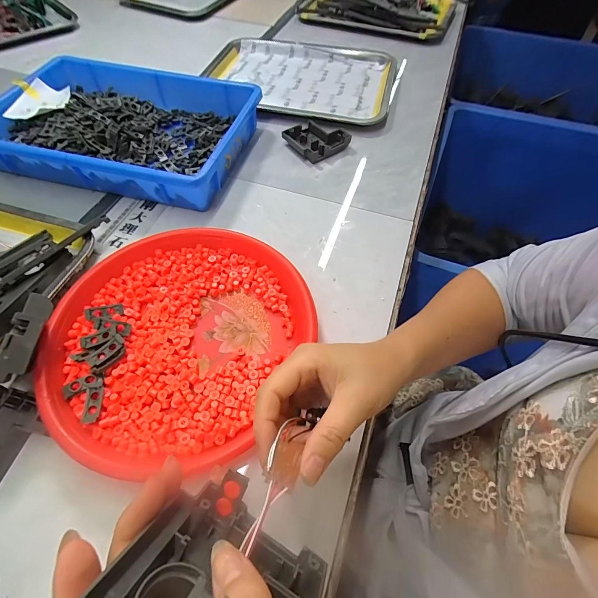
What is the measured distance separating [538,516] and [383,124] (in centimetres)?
56.0

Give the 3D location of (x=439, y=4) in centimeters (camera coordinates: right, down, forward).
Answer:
(36.8, -77.3, 84.5)

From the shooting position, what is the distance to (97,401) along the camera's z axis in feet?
0.929

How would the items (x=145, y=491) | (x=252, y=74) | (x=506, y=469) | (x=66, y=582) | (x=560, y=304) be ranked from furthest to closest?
(x=252, y=74), (x=560, y=304), (x=506, y=469), (x=145, y=491), (x=66, y=582)

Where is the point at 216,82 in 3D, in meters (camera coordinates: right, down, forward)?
(-0.129, -0.340, 0.506)

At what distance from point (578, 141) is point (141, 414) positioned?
1.018 m

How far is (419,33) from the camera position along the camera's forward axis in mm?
735

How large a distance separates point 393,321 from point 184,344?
225 mm

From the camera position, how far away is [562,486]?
17.9 cm

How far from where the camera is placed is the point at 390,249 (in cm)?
41.4

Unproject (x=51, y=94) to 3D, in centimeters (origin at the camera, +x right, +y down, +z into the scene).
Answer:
(-40.0, -33.0, 52.0)

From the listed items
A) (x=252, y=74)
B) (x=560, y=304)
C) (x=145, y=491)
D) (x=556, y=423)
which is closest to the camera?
(x=145, y=491)

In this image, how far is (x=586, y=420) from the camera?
0.183 meters

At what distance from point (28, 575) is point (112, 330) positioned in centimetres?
18.9

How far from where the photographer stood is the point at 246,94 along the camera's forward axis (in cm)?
51.3

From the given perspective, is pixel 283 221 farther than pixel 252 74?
No

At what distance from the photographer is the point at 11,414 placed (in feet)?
0.972

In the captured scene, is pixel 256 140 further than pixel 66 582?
Yes

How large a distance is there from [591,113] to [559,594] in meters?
1.441

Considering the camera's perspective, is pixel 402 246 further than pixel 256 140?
No

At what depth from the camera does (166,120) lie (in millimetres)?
535

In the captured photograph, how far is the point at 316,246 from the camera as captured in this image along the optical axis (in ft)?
1.353

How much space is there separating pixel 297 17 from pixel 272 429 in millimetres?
950
